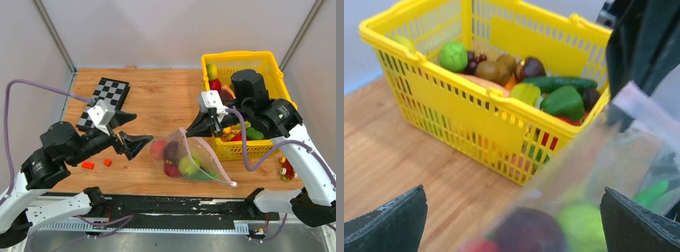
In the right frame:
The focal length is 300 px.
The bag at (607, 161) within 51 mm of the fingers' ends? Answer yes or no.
No.
